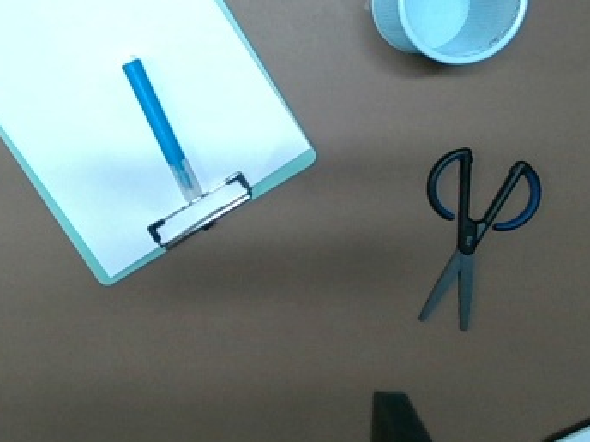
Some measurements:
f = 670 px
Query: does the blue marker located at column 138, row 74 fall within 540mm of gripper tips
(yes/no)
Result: Yes.
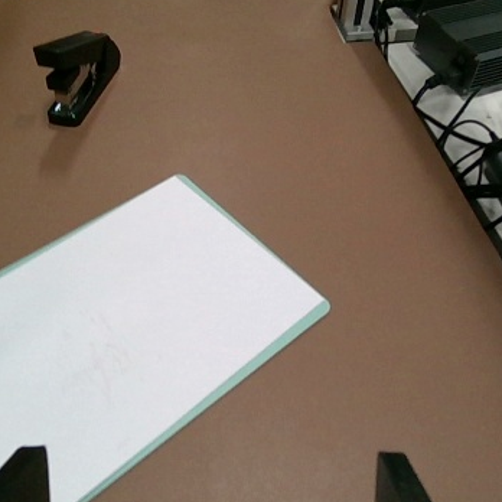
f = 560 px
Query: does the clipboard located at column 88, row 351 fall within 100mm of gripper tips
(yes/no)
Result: No.
